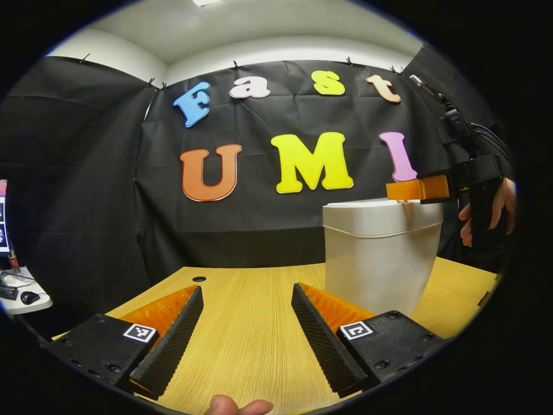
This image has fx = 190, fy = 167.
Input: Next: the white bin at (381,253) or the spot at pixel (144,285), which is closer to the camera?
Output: the white bin at (381,253)
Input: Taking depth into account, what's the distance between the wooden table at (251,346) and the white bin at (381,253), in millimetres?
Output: roughly 275 mm
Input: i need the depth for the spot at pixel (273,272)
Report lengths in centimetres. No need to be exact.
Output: roughly 63 cm
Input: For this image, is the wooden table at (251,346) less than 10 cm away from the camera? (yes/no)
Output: no
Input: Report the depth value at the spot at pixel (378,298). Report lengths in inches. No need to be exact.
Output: roughly 9 in
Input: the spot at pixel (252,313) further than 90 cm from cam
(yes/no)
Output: no
